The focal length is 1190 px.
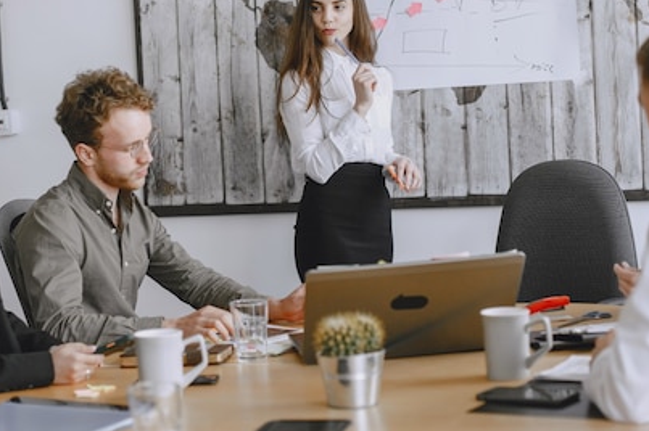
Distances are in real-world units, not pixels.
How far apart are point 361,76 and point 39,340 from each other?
1547 millimetres

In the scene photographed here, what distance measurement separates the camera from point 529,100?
379cm

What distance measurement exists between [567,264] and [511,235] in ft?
0.54

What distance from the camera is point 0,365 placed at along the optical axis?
1.96 metres

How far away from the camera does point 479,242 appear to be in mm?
3887

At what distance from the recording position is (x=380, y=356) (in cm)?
170

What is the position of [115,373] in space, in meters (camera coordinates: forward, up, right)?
(2.07, -0.28, -0.37)

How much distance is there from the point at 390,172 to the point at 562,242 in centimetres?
59

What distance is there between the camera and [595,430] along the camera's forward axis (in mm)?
1518

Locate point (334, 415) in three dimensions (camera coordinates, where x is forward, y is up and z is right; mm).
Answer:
(1667, -279, 13)

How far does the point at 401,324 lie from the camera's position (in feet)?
6.72

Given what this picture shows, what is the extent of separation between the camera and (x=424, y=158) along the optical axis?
388cm

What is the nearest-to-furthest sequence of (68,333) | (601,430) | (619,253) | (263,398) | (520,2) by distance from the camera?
(601,430)
(263,398)
(68,333)
(619,253)
(520,2)

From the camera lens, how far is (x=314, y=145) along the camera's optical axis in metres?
3.65

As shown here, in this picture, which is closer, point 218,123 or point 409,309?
point 409,309

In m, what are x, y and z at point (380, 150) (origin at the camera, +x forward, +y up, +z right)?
(3.64, 0.20, 0.17)

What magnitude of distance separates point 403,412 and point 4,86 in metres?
2.95

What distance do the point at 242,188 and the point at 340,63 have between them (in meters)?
0.62

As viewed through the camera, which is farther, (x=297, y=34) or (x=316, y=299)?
(x=297, y=34)

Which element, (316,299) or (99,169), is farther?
(99,169)

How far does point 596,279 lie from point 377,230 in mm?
707

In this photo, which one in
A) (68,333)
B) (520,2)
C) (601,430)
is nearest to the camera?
(601,430)

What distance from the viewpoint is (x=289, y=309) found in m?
2.50
